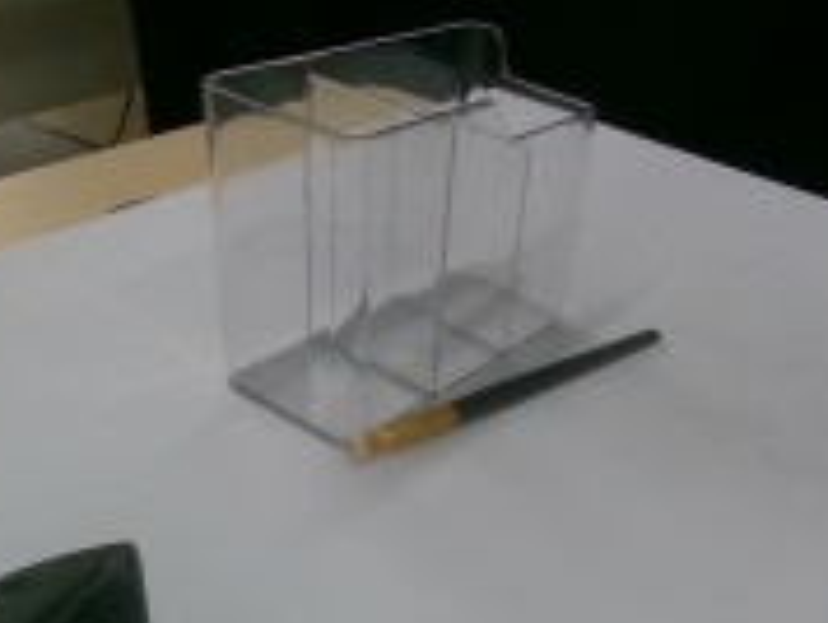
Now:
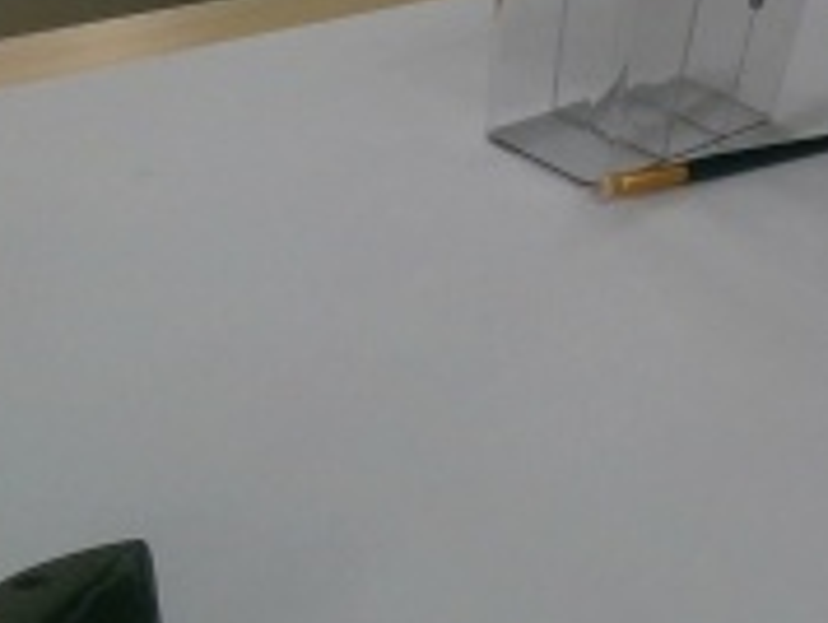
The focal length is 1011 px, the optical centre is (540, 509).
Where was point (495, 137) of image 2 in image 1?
[236, 383]
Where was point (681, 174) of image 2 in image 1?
[448, 416]
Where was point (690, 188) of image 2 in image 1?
[459, 432]
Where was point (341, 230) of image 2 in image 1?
[30, 544]
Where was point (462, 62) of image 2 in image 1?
[216, 274]
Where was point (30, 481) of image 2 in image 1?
out of view
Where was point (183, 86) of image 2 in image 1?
out of view
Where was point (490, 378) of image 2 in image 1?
out of view
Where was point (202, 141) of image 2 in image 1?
out of view
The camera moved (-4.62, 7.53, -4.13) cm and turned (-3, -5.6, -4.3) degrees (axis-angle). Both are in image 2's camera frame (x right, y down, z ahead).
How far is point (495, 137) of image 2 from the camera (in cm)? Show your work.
Same point in image 1: (236, 383)
Lens distortion: small
Corrected for the turn = (236, 383) rotated by (3, 5.6, 4.3) degrees = (351, 314)
Shift in y = 314 - 137 = 177 px
Pixels from centre = 314 - 509 = -195 px
Depth = (focal length · move down - pixels from centre · move ahead) / shift = (1011 · 7.53 - (-195) · (-4.13)) / 177 = (7612.83 - 805.35) / 177 = 6807.48 / 177 = 38.5 cm
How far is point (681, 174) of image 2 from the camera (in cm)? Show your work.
Same point in image 1: (448, 416)
Lens distortion: small
Corrected for the turn = (448, 416) rotated by (3, 5.6, 4.3) degrees = (556, 360)
Shift in y = 360 - 174 = 186 px
Pixels from centre = 360 - 509 = -149 px
Depth = (focal length · move down - pixels from centre · move ahead) / shift = (1011 · 7.53 - (-149) · (-4.13)) / 186 = (7612.83 - 615.37) / 186 = 6997.46 / 186 = 37.6 cm
